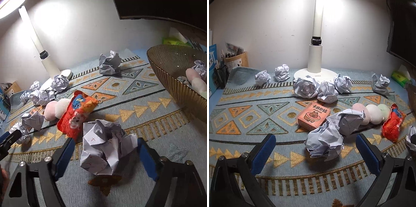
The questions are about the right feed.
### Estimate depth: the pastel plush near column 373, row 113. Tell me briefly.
Depth: 17.8 centimetres.

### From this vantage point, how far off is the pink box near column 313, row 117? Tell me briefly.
Estimated at 17.1 centimetres.

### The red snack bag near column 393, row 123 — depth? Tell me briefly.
14.9 centimetres from the camera.

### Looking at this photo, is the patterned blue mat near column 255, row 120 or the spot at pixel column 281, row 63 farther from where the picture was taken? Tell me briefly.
The spot at pixel column 281, row 63, by depth.

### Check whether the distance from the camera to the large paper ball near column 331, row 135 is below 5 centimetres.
No.

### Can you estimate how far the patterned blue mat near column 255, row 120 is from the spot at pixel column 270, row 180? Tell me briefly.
Roughly 12.5 centimetres in a straight line.

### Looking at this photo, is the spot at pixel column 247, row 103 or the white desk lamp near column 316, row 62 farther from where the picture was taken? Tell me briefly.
The white desk lamp near column 316, row 62 is the more distant one.

